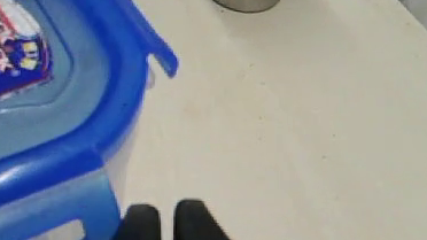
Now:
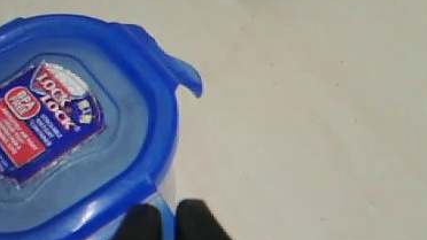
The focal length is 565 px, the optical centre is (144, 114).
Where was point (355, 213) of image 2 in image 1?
out of view
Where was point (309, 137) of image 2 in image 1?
[282, 203]
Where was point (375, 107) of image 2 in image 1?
[359, 190]
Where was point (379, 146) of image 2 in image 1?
[355, 232]
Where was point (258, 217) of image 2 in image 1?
out of view
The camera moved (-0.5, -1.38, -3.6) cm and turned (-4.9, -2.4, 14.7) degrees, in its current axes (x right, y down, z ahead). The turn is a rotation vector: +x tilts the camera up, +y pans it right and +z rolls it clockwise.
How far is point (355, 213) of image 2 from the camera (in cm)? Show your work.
Same point in image 1: out of view, so can't triangulate
Depth ≈ 31.6 cm
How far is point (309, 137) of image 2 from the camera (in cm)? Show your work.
Same point in image 1: (282, 203)
Lens distortion: small
Without the rotation = (282, 203) rotated by (4.9, 2.4, -14.7) degrees = (318, 114)
Parallax in y = 114 - 137 = -23 px
Pixels from centre = 114 - 114 = 0 px
Depth = (focal length * move down - pixels from centre * move ahead) / parallax = (565 * (-1.38) - 0 * (-3.6)) / (-23) = (-779.7 - 0) / (-23) = -779.7 / (-23) = 33.9 cm
